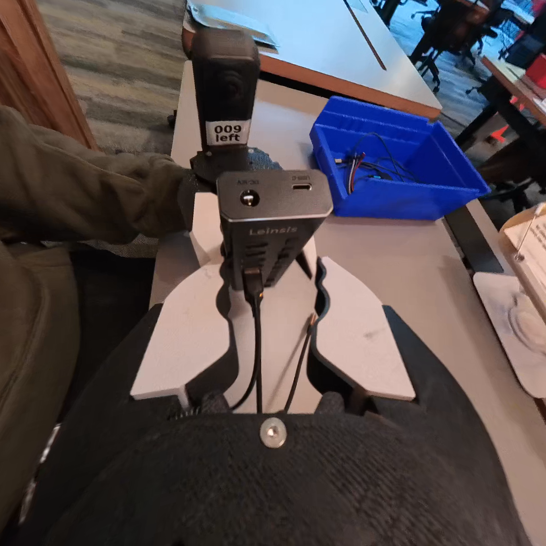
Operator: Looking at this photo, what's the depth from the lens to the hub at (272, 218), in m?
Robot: ~0.087 m
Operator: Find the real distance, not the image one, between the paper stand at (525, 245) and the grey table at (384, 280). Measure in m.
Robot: ~0.206 m
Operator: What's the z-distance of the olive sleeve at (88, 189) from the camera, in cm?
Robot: ~25.0 cm
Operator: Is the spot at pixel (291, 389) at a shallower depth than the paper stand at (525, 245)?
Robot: yes
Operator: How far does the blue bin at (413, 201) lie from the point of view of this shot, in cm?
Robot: ~42.1 cm
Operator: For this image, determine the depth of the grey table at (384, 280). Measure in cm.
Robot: ~39.8 cm
